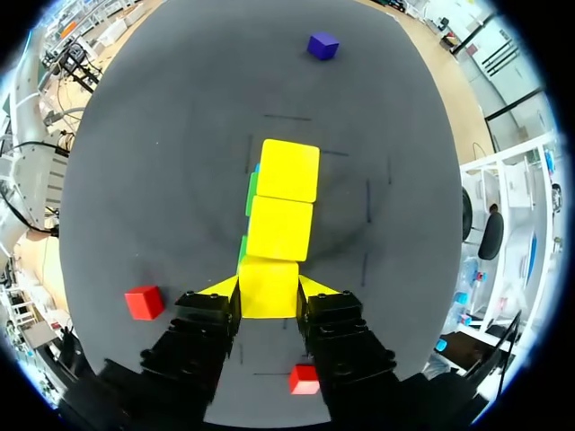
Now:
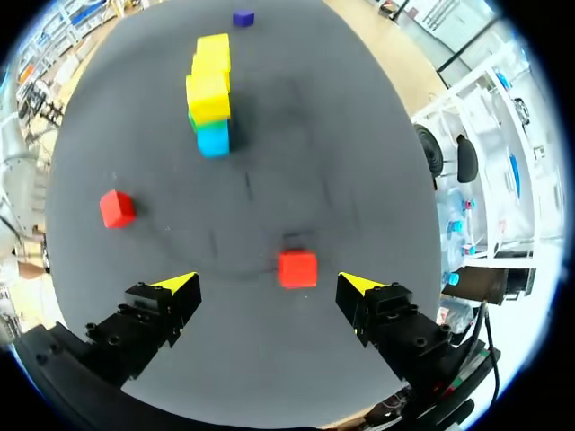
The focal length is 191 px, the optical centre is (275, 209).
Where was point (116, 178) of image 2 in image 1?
[138, 256]
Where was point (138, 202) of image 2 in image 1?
[167, 295]
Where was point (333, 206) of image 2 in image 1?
hidden
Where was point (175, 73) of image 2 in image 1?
[218, 120]
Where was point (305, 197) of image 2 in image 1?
hidden
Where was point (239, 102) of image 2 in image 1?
hidden
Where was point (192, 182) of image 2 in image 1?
hidden
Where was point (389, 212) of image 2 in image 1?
[401, 338]
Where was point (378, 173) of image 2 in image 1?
[409, 307]
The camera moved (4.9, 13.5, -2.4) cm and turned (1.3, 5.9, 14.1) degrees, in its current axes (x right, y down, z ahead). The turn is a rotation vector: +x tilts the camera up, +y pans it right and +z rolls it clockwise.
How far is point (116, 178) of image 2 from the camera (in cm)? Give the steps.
Match in image 1: (138, 256)
Lens distortion: too large to triangulate
Depth by eye ≈ 17.6 cm
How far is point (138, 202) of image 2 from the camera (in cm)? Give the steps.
Match in image 1: (167, 295)
Lens distortion: too large to triangulate
Depth by eye ≈ 17.8 cm
